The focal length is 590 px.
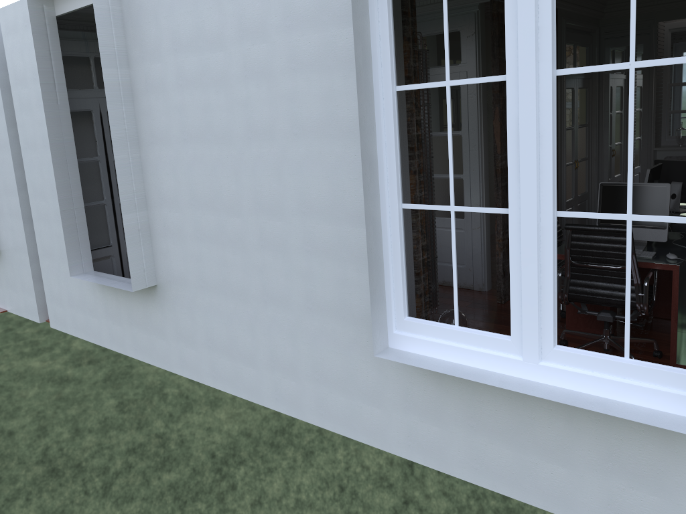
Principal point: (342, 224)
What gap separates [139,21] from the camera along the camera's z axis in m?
4.03

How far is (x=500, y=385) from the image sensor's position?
8.18ft

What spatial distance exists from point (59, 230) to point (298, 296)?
2.95 m

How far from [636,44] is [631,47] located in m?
5.76

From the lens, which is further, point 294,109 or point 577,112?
point 577,112

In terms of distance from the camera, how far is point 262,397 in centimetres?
393

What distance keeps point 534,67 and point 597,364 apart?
1.19 metres

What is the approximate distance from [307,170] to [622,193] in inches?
98.9

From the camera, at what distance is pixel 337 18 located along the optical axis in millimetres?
2986

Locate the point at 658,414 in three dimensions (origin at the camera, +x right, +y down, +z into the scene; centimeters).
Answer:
(116, 70, 218)

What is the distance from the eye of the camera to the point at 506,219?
5.51m

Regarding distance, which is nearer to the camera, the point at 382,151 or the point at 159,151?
the point at 382,151

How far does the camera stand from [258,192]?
359 centimetres

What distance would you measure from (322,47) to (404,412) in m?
1.98

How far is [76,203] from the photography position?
4940 millimetres

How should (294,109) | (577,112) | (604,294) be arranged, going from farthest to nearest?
(577,112), (604,294), (294,109)

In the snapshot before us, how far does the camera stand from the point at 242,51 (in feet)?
11.3

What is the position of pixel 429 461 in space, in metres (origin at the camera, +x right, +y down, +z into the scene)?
(0.45, 1.26, 3.13)

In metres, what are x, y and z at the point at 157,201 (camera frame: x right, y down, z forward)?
(-1.35, -0.16, 4.30)

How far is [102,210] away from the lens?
20.4 ft

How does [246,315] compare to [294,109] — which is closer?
[294,109]

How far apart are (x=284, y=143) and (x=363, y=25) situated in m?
0.93

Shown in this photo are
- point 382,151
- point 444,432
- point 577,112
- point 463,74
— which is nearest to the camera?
point 382,151
